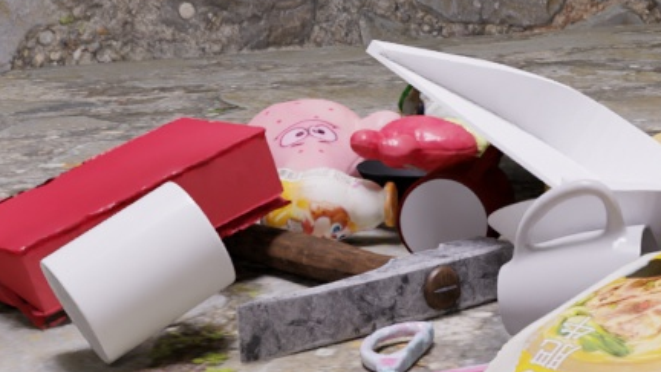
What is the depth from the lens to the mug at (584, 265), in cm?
82.7
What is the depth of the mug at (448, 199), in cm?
106.2
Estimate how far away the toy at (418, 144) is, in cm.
114.1
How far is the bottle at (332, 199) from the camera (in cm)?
113.5
